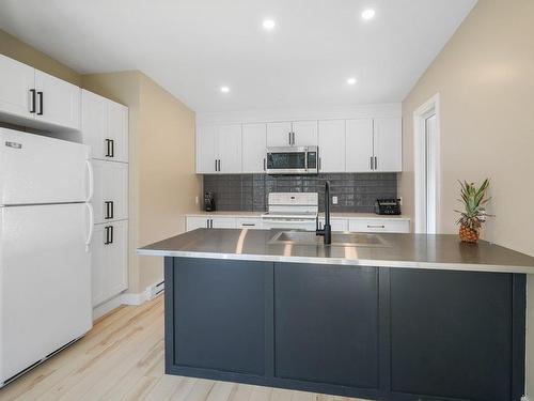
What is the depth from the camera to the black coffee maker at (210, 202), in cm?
474.6
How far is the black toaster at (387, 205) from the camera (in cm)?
408.6
